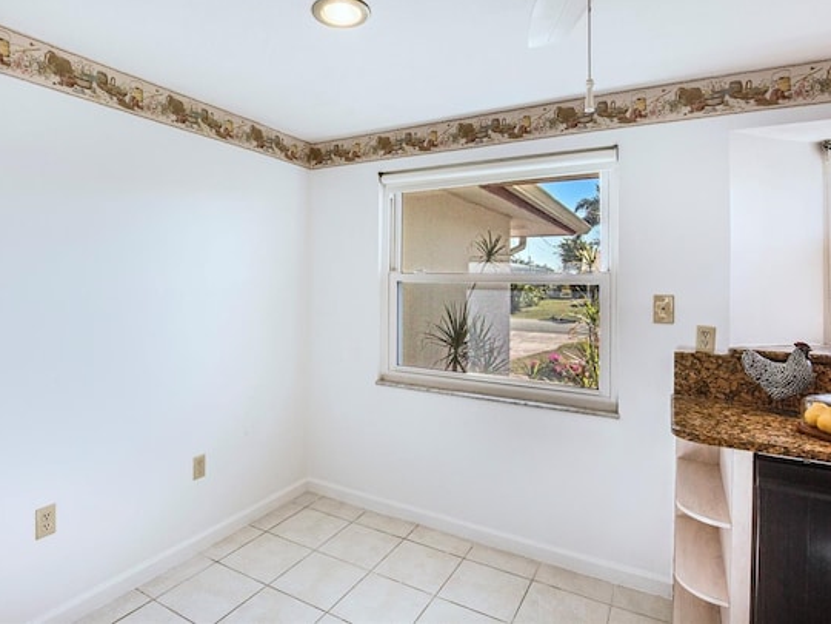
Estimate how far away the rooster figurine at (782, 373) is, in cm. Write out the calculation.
Edge pixels: (743, 371), (813, 371)
Physical size ≈ 24.7 cm
Size in the image = 813 − 743 = 70 px
Focal length ≈ 480 px
Depth = focal length × physical size / size in the image = 480 × 24.7 / 70 = 169.4 cm
